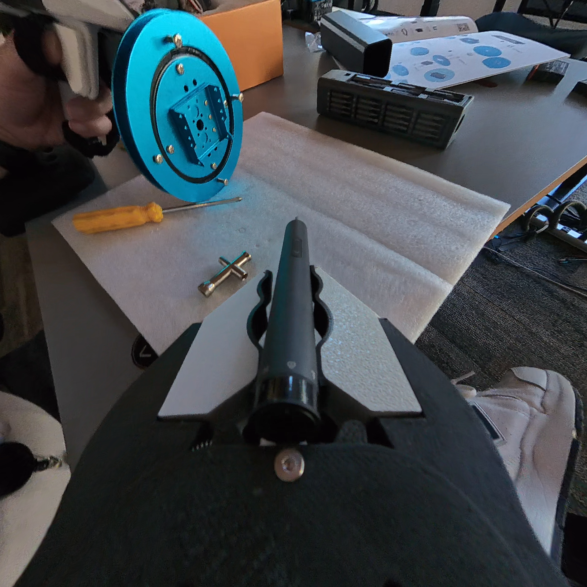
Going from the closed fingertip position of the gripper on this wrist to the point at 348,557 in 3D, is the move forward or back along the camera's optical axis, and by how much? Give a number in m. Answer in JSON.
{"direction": "back", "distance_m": 0.114}

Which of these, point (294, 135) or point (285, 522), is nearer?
point (285, 522)

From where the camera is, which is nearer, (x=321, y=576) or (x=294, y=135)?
(x=321, y=576)

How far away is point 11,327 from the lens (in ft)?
3.29

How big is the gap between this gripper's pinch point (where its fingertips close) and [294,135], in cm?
23.1

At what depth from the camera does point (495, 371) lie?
824mm

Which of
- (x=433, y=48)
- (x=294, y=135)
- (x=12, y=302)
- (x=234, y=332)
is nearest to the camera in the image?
(x=234, y=332)

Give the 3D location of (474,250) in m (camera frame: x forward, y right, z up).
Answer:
(0.191, 0.140, 0.033)

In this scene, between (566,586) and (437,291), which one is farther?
(437,291)

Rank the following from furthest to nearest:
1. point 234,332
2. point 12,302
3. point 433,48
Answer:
1. point 12,302
2. point 433,48
3. point 234,332

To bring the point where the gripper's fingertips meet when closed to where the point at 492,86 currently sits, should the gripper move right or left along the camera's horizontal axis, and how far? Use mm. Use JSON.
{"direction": "right", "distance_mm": 283}

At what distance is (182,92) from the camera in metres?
0.18

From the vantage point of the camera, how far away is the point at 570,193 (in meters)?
1.10

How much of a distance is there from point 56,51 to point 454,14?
3856mm

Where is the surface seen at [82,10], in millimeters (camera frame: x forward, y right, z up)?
(156, -134, 180)

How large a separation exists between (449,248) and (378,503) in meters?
0.20

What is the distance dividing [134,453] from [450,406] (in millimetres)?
78

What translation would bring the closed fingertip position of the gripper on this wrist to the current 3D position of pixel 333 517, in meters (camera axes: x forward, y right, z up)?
(-0.110, 0.009, -0.052)

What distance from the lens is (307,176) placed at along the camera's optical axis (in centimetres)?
25.5

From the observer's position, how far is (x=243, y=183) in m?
0.25

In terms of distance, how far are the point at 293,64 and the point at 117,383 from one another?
55.1 centimetres

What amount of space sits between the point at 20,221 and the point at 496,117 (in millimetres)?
541

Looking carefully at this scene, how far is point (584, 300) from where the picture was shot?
93.4cm

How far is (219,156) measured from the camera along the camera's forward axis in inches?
9.30

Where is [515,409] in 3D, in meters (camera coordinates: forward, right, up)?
(0.249, 0.225, -0.118)

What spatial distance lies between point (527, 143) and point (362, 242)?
0.797ft

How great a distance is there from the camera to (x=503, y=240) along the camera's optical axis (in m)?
1.10
